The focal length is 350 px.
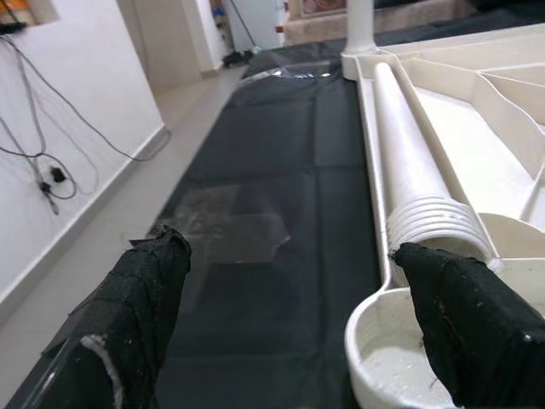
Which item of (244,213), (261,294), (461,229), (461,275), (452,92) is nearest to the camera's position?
(461,275)

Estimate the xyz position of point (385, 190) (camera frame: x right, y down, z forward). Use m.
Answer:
(0.081, -0.012, 0.259)

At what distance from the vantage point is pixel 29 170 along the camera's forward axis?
50.69 inches

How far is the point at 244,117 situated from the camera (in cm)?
48.9

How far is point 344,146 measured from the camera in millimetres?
383

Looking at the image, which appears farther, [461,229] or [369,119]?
[369,119]

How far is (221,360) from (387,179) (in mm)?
169

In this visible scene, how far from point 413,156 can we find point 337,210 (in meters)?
0.07

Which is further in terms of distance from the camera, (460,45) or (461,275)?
(460,45)

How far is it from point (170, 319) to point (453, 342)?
0.07 m

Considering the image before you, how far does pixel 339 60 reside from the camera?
60.9 cm

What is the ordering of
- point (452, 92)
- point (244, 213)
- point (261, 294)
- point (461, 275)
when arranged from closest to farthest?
point (461, 275) → point (261, 294) → point (244, 213) → point (452, 92)

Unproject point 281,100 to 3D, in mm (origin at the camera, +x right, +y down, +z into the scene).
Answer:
(7, -160, 518)

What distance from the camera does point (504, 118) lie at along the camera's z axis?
330 mm

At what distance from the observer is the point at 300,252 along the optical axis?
0.26 meters

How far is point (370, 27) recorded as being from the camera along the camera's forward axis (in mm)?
501

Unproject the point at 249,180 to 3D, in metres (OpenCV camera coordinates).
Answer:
(-0.028, -0.028, 0.358)

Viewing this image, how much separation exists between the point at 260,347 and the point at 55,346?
0.501ft

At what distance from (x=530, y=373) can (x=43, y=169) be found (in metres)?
1.61

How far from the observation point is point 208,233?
294 mm

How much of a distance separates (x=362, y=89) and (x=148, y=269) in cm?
42.2

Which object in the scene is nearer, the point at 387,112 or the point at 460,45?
the point at 387,112

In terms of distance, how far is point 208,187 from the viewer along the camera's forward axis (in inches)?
14.00
